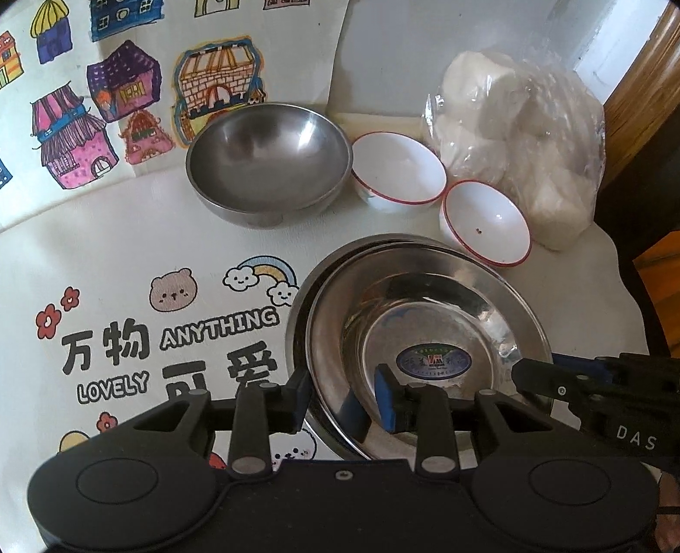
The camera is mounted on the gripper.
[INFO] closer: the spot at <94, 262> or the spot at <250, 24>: spot at <250, 24>
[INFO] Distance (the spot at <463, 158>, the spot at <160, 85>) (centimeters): 26.0
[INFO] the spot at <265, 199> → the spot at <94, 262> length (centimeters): 15.7
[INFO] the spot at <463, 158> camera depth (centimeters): 25.4
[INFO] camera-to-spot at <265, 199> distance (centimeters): 23.1
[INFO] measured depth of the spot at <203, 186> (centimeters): 21.1
